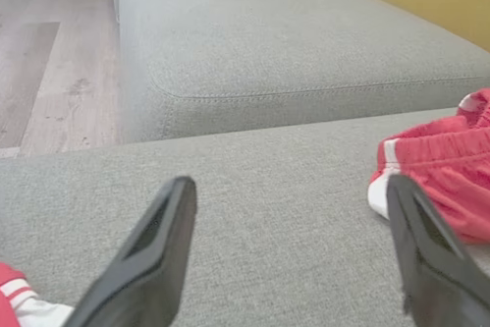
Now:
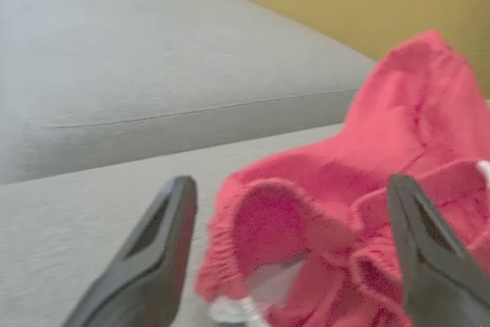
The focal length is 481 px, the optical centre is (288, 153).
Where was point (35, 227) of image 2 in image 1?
[198, 172]
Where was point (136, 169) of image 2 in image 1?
[274, 132]
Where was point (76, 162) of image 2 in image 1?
[205, 130]
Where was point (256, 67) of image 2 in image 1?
[370, 52]
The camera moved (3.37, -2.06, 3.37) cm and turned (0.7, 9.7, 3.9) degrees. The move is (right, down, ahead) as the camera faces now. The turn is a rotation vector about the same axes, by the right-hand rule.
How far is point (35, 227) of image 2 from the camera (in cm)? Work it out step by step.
Match in image 1: (198, 172)
Lens distortion: small
Without the rotation = (198, 172) rotated by (-0.7, -9.7, -3.9) degrees = (112, 188)
Shift in x = 112 - 35 = 77 px
Pixels from centre = 112 - 288 = -176 px
Depth = (focal length * move right - pixels from centre * move ahead) / shift = (481 * 3.37 - (-176) * 3.37) / 77 = (1620.97 - (-593.12)) / 77 = 2214.09 / 77 = 28.8 cm
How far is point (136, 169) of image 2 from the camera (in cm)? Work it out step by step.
Match in image 1: (274, 132)
Lens distortion: small
Without the rotation = (274, 132) rotated by (-0.7, -9.7, -3.9) degrees = (190, 141)
Shift in x = 190 - 136 = 54 px
Pixels from centre = 190 - 288 = -98 px
Depth = (focal length * move right - pixels from centre * move ahead) / shift = (481 * 3.37 - (-98) * 3.37) / 54 = (1620.97 - (-330.26)) / 54 = 1951.23 / 54 = 36.1 cm
